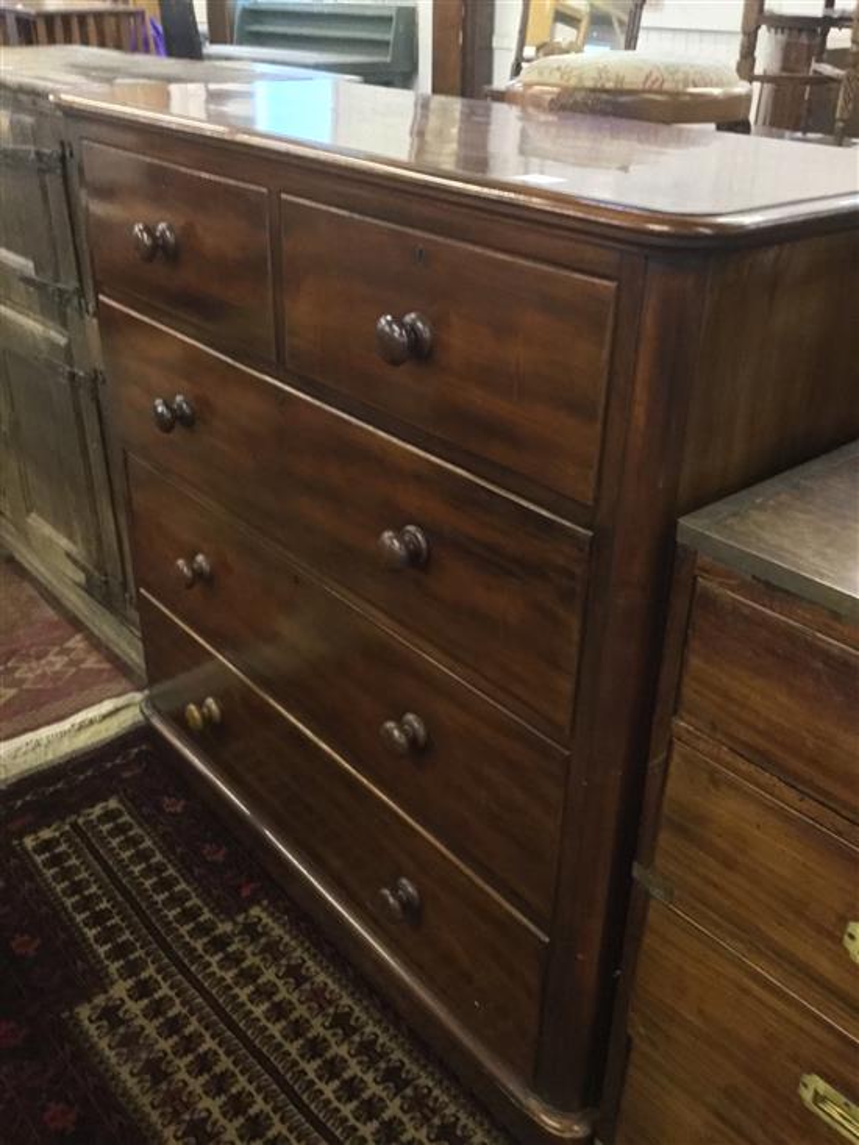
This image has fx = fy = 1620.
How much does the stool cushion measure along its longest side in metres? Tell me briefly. Maybe 0.44 metres.
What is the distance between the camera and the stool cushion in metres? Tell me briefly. Approximately 3.09 metres.
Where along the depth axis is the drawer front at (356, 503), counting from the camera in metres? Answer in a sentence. The drawer front at (356, 503) sits about 2.34 metres away.
